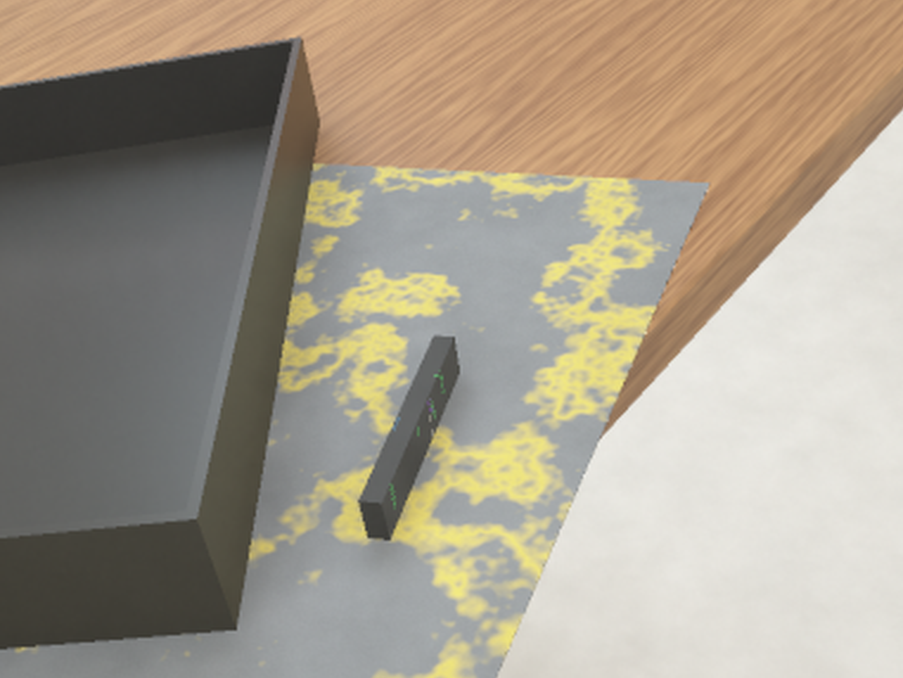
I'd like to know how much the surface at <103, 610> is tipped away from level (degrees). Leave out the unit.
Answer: 90
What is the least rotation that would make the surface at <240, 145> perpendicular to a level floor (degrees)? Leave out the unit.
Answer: 90
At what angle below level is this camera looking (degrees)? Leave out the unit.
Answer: 35
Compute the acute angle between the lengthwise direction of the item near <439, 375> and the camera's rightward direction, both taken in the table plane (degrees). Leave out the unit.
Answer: 75
